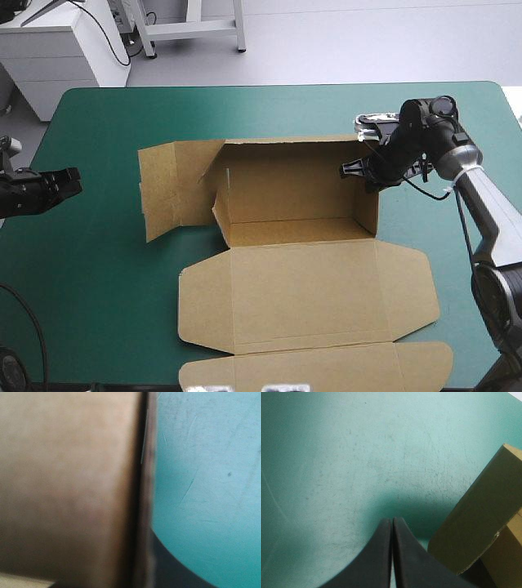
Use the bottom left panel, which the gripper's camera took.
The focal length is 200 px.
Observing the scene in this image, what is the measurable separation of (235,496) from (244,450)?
0.156 ft

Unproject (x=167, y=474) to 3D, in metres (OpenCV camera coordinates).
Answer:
(0.040, -0.007, 0.216)

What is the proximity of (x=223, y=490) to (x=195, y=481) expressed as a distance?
0.030m

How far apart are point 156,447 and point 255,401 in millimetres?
101

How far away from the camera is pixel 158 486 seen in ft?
0.722

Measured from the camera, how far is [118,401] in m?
0.206

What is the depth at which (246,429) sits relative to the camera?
0.198 m

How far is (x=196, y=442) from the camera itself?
0.206 meters

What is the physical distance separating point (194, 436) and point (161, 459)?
40 millimetres

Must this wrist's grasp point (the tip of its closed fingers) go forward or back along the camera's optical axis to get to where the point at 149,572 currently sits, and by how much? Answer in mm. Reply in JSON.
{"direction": "back", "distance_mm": 52}

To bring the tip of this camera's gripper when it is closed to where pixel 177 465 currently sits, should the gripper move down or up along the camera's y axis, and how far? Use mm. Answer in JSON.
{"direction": "up", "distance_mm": 48}

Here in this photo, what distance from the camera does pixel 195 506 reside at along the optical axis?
0.719 feet

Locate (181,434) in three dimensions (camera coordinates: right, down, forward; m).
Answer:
(0.053, -0.047, 0.206)

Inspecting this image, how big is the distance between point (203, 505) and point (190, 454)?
5.7 cm

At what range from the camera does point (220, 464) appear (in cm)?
20.7

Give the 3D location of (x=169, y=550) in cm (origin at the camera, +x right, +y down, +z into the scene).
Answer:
(4.5, 8.0, 23.3)

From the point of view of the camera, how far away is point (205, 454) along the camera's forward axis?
207 mm

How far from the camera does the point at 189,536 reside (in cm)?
22.7

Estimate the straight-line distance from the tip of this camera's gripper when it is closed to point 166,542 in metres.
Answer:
0.123

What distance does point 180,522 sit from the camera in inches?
8.86

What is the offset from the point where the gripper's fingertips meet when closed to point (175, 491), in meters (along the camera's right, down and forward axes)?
(0.048, -0.020, 0.096)
